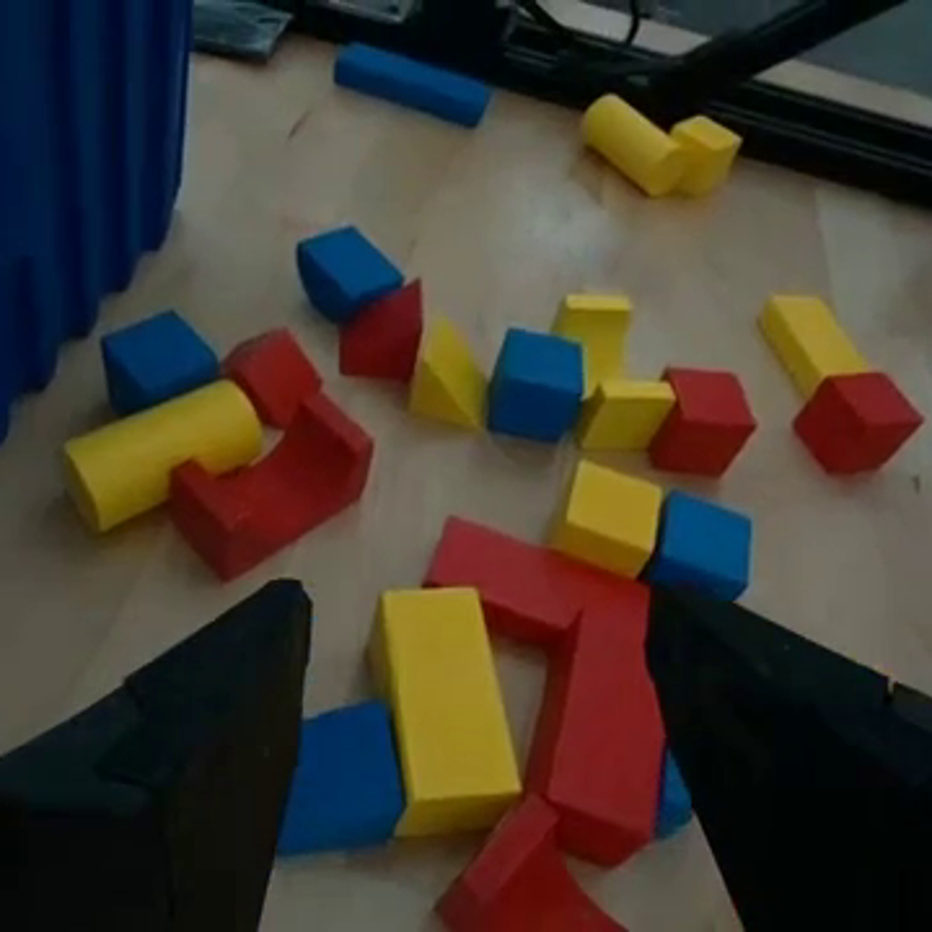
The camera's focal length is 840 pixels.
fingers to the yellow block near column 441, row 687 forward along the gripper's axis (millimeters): 98
